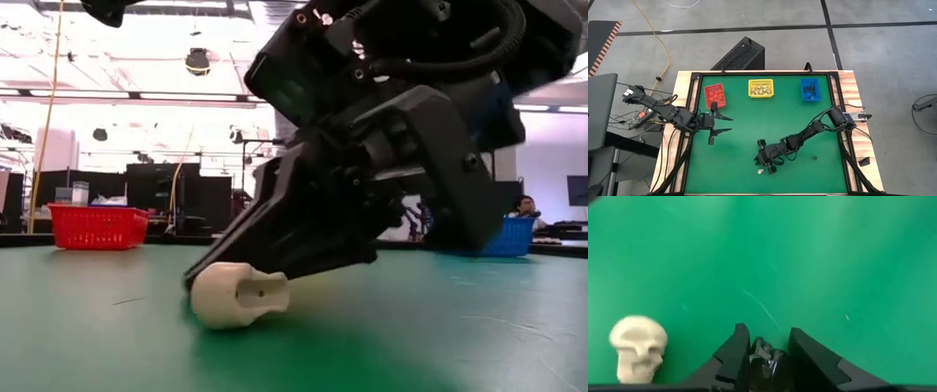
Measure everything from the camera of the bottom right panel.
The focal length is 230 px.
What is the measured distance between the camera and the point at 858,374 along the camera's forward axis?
0.064 metres

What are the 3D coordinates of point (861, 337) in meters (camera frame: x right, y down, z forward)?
(0.046, 0.021, 0.108)

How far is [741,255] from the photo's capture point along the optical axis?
0.407 feet

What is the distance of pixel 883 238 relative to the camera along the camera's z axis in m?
0.148

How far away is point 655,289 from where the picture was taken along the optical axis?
0.108 meters

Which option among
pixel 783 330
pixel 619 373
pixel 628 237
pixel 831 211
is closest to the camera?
pixel 619 373

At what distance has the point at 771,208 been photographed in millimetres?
155

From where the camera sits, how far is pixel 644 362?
81 millimetres

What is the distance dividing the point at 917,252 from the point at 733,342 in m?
0.127

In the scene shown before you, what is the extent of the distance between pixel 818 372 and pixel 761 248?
7.8cm

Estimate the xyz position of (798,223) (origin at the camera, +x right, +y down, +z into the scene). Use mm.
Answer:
(21, -42, 140)

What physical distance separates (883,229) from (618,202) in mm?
175

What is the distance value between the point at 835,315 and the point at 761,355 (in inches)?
1.77

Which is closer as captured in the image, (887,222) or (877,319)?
(877,319)

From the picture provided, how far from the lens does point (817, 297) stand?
11.4cm

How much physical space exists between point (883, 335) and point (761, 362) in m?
0.062

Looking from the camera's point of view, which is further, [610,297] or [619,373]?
[610,297]

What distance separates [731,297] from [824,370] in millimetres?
58

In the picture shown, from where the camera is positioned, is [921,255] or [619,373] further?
[921,255]

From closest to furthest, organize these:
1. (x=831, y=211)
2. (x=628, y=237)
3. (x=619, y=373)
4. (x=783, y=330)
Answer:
(x=619, y=373) → (x=783, y=330) → (x=628, y=237) → (x=831, y=211)

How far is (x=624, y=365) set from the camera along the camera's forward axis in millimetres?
78

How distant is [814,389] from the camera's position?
2.85 inches

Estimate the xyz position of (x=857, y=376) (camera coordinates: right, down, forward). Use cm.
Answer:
(2.6, 2.3, 6.3)
